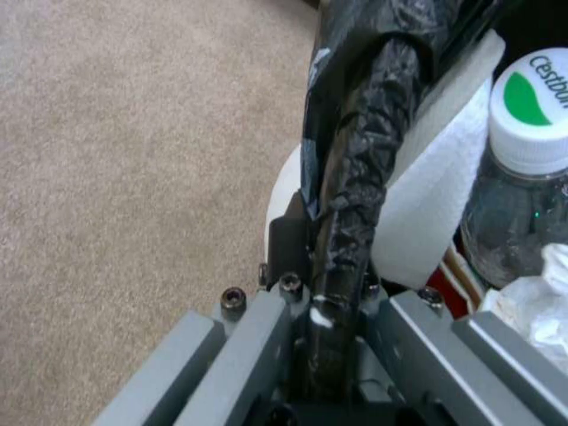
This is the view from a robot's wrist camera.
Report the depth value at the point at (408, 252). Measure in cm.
12.5 cm
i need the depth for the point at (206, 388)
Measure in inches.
2.5 in
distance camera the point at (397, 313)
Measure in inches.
3.4 in
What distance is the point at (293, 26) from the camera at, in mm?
854 mm
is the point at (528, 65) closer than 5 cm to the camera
no
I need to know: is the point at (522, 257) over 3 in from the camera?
yes
